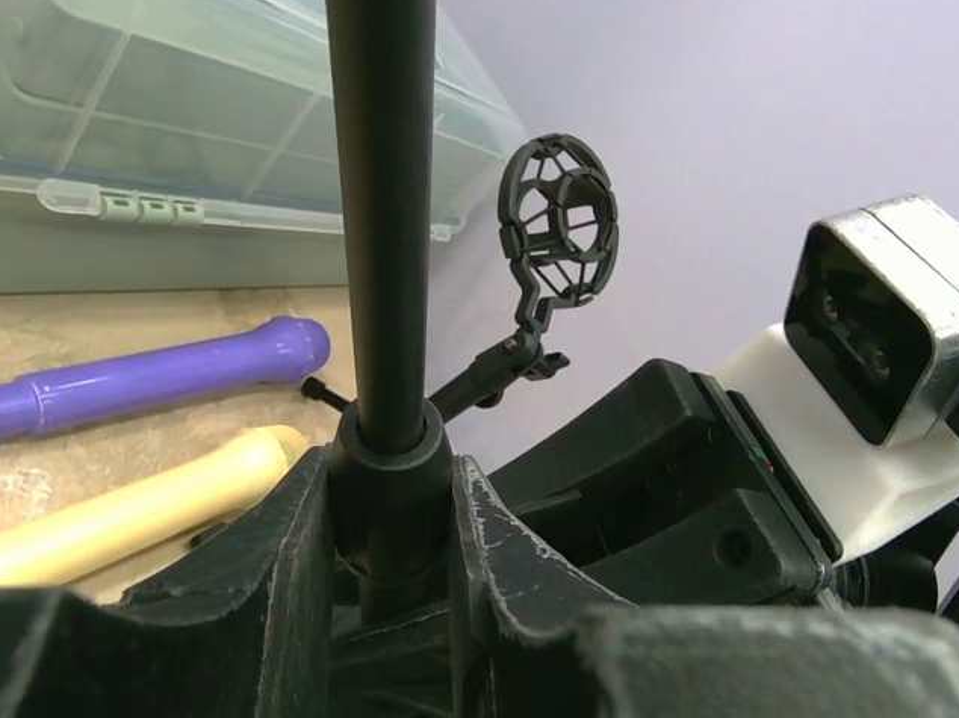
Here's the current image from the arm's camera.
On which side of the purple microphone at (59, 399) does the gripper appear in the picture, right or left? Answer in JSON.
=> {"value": "right"}
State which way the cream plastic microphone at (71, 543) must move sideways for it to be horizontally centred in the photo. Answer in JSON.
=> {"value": "right"}
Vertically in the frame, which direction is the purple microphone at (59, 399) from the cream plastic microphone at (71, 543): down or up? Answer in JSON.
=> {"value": "up"}
